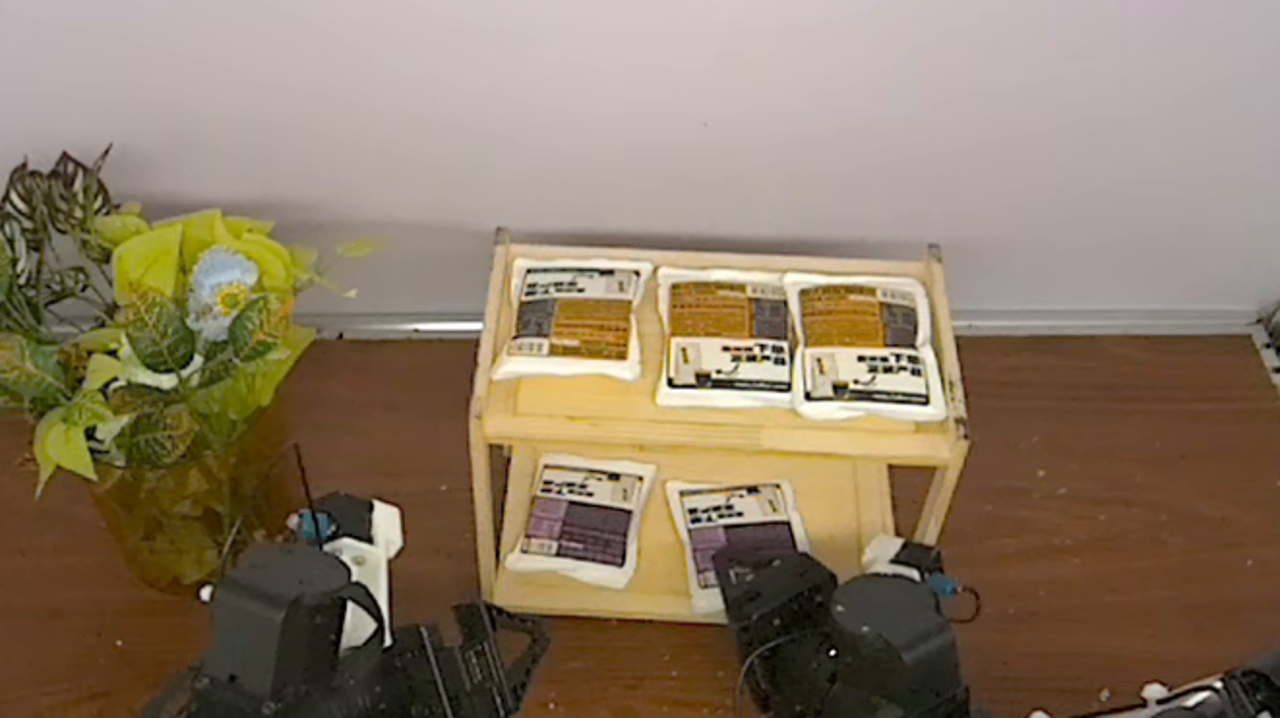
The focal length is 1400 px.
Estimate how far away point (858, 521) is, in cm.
108.3
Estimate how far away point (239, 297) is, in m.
0.923
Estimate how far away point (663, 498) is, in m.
1.090
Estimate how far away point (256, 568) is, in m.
0.691
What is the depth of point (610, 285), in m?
0.947
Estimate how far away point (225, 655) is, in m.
0.670
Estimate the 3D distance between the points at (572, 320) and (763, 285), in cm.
13.4
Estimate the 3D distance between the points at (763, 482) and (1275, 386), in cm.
48.9
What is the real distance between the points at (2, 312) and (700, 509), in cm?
52.3
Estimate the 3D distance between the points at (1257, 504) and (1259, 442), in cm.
6.8
